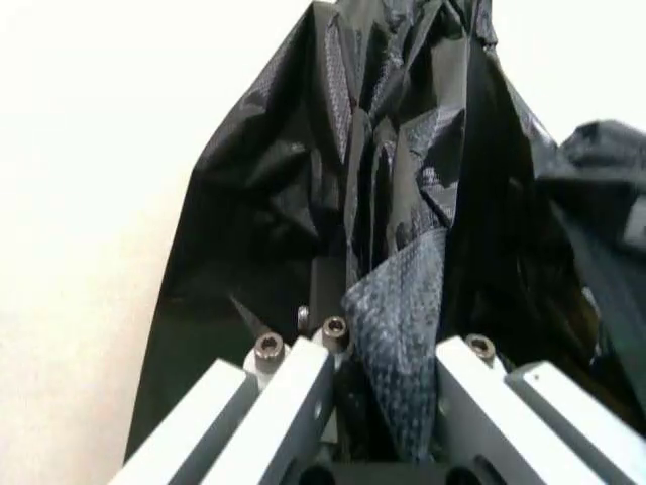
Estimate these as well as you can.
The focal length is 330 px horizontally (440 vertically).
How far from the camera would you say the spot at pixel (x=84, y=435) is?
Roughly 8.9 inches.
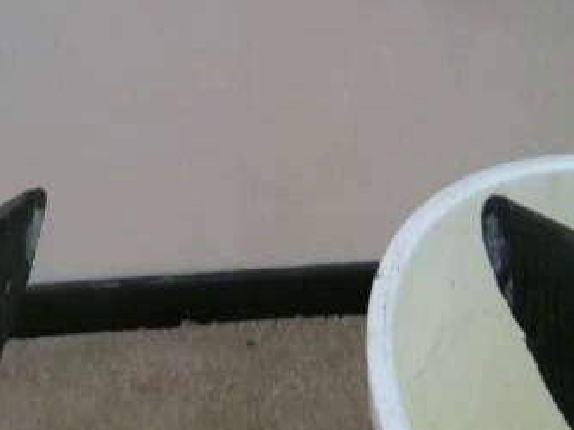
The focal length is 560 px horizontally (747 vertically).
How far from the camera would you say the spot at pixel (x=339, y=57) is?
Roughly 20.9 inches.
